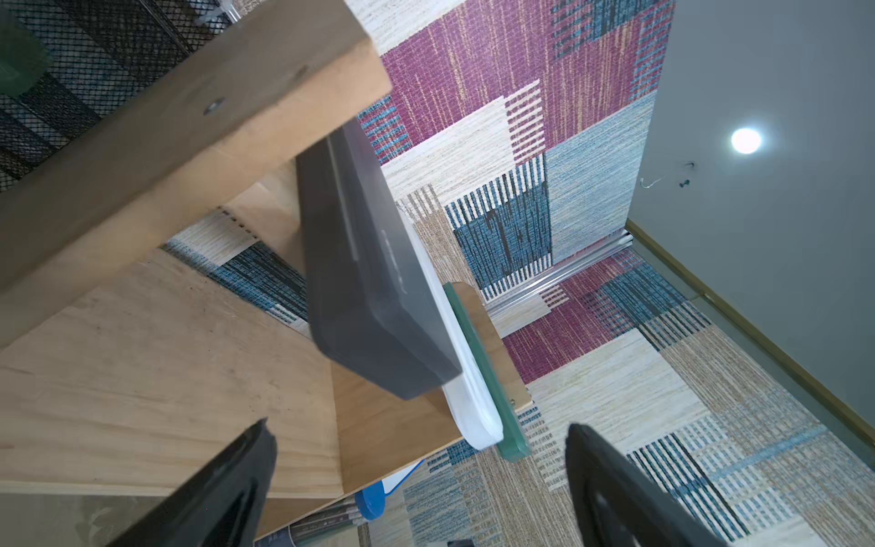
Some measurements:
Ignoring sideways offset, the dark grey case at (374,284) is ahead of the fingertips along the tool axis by 0.4 in.
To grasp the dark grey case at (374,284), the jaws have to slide left.
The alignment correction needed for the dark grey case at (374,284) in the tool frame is 0.5 in left and 1.8 in up.
